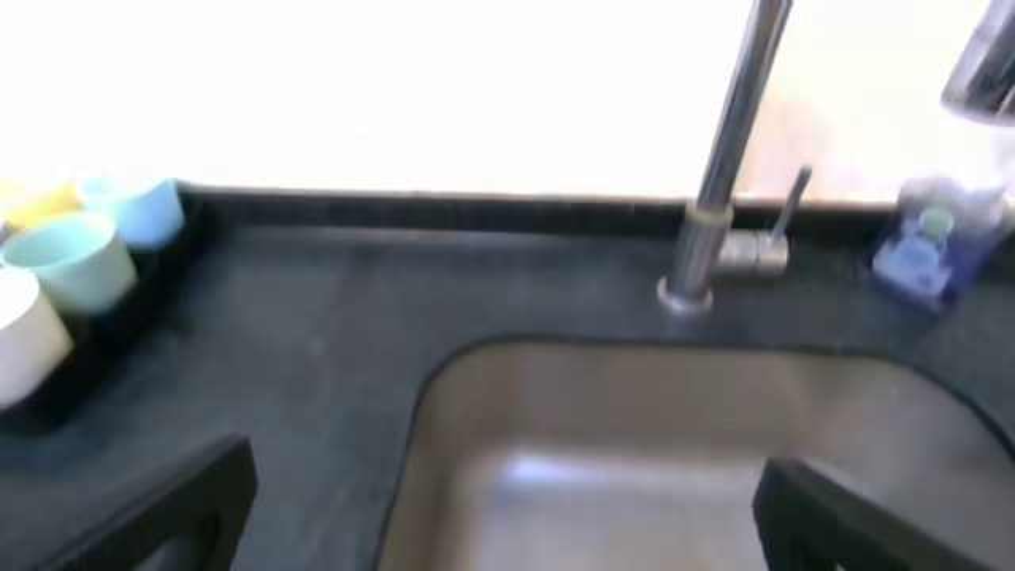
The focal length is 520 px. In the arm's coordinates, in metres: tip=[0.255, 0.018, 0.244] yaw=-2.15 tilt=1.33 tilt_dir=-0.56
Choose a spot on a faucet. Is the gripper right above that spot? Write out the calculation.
Faucet: pixel (722, 175)
Going straight down, the gripper lands: below the image
Offset right in the image ≈ 0.153 m
Offset up in the image ≈ 0.303 m
Image right, in the arm's axes = (cos(yaw), sin(yaw)) = (cos(-2.15), sin(-2.15)) = (-0.547, -0.837)
Image up, in the arm's axes = (-sin(yaw), cos(yaw)) = (0.837, -0.547)
Move = offset right × image right + offset up × image up = 0.153 × (-0.547, -0.837) + 0.303 × (0.837, -0.547) = (0.170, -0.294) m
Target = tip + move = (0.255, 0.018) + (0.170, -0.294) = (0.425, -0.276) m
Distance to move = √(0.170² + (-0.294)²) = 0.340 m
Lined up (within 0.02 m)? 0.340 ≥ 0.02, so no
